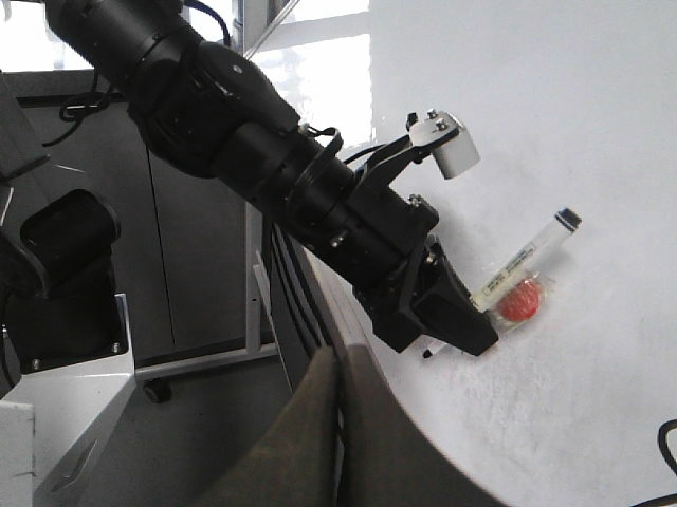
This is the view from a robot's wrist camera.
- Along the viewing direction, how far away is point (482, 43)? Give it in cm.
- roughly 46.5 centimetres
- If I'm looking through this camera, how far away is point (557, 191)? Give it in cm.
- roughly 35.9 centimetres
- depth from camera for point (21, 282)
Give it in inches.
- roughly 16.6 inches
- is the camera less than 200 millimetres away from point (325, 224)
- no
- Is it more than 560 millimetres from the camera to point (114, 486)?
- yes
